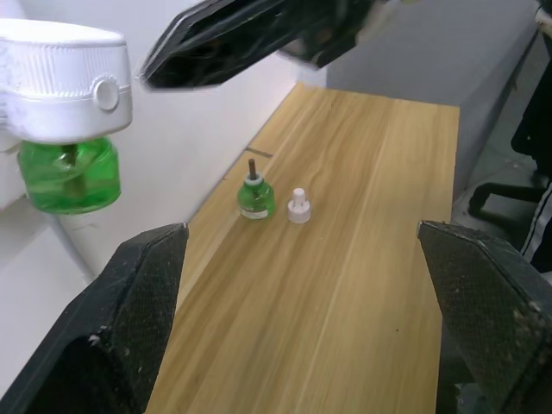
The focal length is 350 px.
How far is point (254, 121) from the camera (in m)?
0.546
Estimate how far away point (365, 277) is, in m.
0.351
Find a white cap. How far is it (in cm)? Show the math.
Position in the image: (298, 207)
Opposite edges: (288, 206), (310, 206)
Size in pixels = 310 - 288 = 22 px
Actual size ≈ 2.6 cm
Depth = focal length · actual size / size in pixels = 350 · 2.6 / 22 = 41.4 cm
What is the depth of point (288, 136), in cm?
55.5
